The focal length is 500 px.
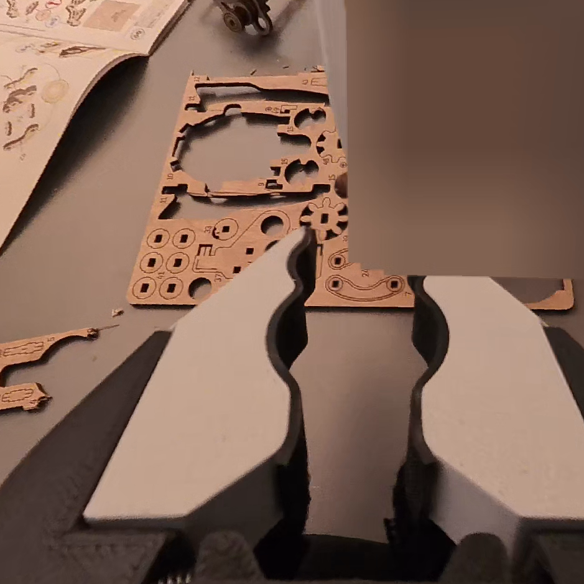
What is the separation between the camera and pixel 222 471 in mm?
72

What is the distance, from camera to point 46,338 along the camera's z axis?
22.3 centimetres

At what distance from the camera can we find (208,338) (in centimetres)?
9.6

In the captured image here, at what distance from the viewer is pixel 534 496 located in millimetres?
62

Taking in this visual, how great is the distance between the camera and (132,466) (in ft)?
0.247

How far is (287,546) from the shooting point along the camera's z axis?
0.159 m

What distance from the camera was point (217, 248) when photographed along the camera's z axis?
223 millimetres

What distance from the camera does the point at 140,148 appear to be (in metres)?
0.266

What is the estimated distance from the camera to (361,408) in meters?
0.179
